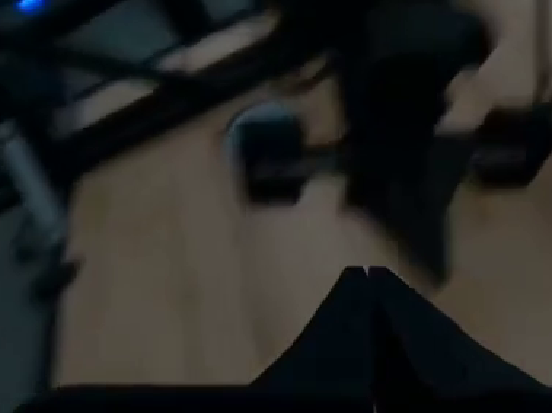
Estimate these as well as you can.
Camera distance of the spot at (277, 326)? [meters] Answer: It's about 0.395 metres away.
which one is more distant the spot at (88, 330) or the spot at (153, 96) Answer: The spot at (153, 96), it's more distant.
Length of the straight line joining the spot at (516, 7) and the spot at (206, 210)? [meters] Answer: It's about 0.426 metres.
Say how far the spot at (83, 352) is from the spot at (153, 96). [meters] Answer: Around 0.365 metres.
